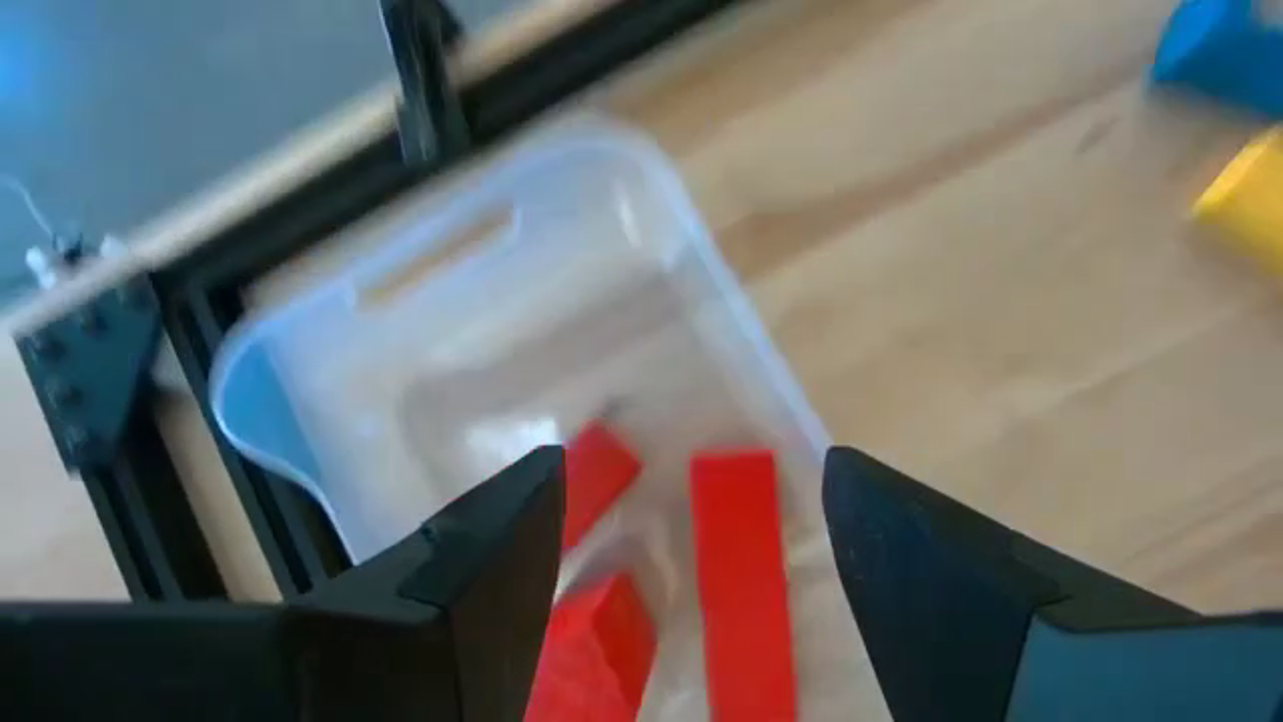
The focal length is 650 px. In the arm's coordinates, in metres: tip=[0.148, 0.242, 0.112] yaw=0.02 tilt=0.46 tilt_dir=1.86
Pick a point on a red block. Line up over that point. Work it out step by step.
Red block: pixel (732, 474)
Where the gripper would land: (720, 453)
Gap right in the image ≈ 0.005 m
Gap up in the image ≈ -0.007 m
Image right, in the arm's axes = (cos(yaw), sin(yaw)) = (cos(0.02), sin(0.02)) = (1.000, 0.020)
Image up, in the arm's axes = (-sin(yaw), cos(yaw)) = (-0.020, 1.000)
Move = gap right × image right + gap up × image up = 0.005 × (1.000, 0.020) + (-0.007) × (-0.020, 1.000) = (0.005, -0.007) m
Target = tip + move = (0.148, 0.242) + (0.005, -0.007) = (0.153, 0.235) m
Length of the move = √(0.005² + (-0.007)²) = 0.009 m
Lined up already (within 0.02 m)? 0.009 < 0.02, so yes
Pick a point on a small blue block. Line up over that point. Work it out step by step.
Small blue block: pixel (1217, 59)
Where the gripper would land: (720, 453)
Gap right in the image ≈ 0.166 m
Gap up in the image ≈ 0.129 m
Image right, in the arm's axes = (cos(yaw), sin(yaw)) = (cos(0.02), sin(0.02)) = (1.000, 0.020)
Image up, in the arm's axes = (-sin(yaw), cos(yaw)) = (-0.020, 1.000)
Move = gap right × image right + gap up × image up = 0.166 × (1.000, 0.020) + 0.129 × (-0.020, 1.000) = (0.163, 0.132) m
Target = tip + move = (0.148, 0.242) + (0.163, 0.132) = (0.311, 0.374) m
Length of the move = √(0.163² + 0.132²) = 0.210 m
Lined up already (within 0.02 m)? 0.210 ≥ 0.02, so no
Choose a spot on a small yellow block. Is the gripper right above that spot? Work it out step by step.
Small yellow block: pixel (1239, 203)
Where the gripper would land: (720, 453)
Gap right in the image ≈ 0.172 m
Gap up in the image ≈ 0.081 m
Image right, in the arm's axes = (cos(yaw), sin(yaw)) = (cos(0.02), sin(0.02)) = (1.000, 0.020)
Image up, in the arm's axes = (-sin(yaw), cos(yaw)) = (-0.020, 1.000)
Move = gap right × image right + gap up × image up = 0.172 × (1.000, 0.020) + 0.081 × (-0.020, 1.000) = (0.170, 0.084) m
Target = tip + move = (0.148, 0.242) + (0.170, 0.084) = (0.318, 0.326) m
Length of the move = √(0.170² + 0.084²) = 0.190 m
Lined up (within 0.02 m)? 0.190 ≥ 0.02, so no
